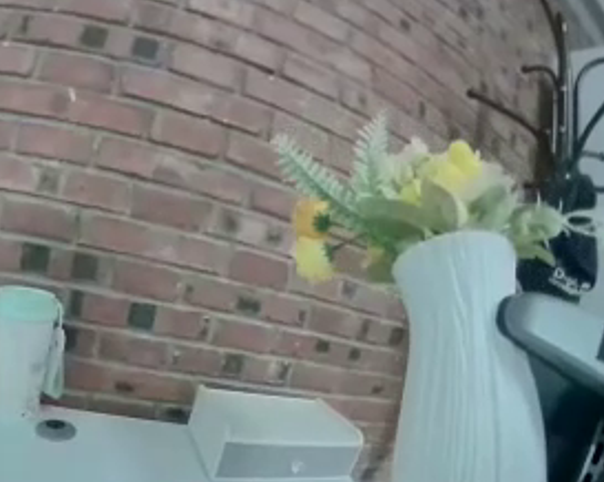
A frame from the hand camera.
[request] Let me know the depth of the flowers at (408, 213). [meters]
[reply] 0.242 m
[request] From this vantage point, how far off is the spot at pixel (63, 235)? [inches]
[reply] 15.7 in
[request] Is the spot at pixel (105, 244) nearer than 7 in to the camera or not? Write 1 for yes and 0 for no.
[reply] 0
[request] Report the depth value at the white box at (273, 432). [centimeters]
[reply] 41.1 cm
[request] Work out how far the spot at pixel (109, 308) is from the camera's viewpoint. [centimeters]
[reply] 43.2 cm
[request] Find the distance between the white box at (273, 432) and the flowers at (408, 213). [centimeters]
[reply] 33.8 cm
